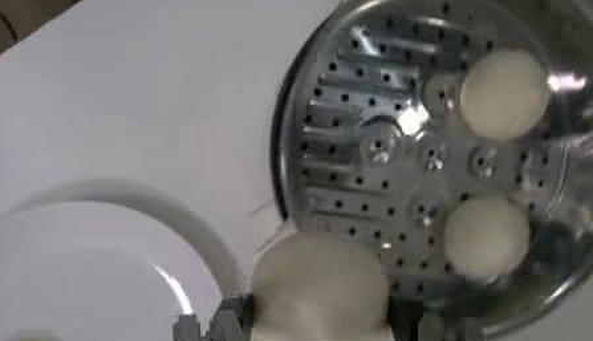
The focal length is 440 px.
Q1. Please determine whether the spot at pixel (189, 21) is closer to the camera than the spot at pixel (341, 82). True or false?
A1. False

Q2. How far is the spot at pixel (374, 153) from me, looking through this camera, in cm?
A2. 39 cm

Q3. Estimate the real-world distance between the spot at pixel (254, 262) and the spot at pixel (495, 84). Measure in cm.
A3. 32 cm

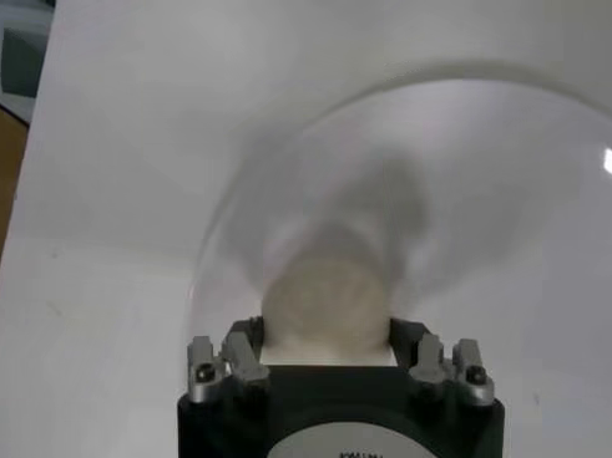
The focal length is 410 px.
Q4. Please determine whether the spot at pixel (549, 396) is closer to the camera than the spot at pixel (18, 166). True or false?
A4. True

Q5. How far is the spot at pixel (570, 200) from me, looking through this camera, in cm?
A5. 24 cm

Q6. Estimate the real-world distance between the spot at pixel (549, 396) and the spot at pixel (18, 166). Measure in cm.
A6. 132 cm

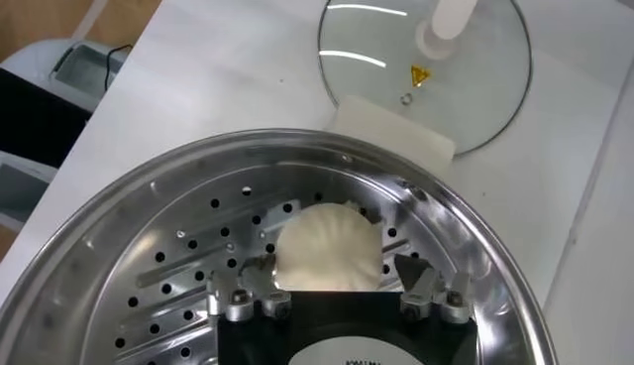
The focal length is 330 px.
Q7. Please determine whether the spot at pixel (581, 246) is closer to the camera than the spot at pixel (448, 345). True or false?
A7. False

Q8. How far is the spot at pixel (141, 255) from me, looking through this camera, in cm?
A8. 23 cm

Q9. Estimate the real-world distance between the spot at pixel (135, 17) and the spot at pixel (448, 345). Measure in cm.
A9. 144 cm

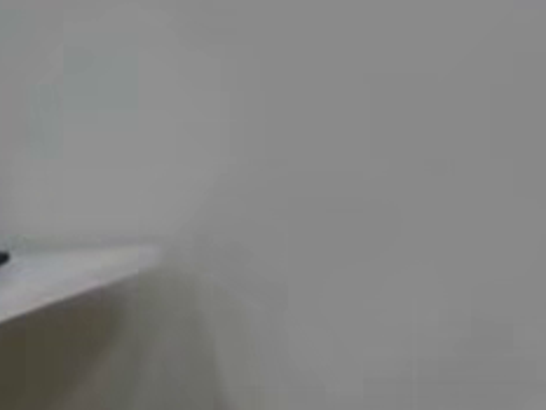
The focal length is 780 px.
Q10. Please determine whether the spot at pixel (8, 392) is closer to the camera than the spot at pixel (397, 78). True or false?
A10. False

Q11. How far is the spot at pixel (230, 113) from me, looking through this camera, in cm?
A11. 75 cm

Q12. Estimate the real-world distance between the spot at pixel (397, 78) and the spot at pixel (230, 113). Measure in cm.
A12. 16 cm

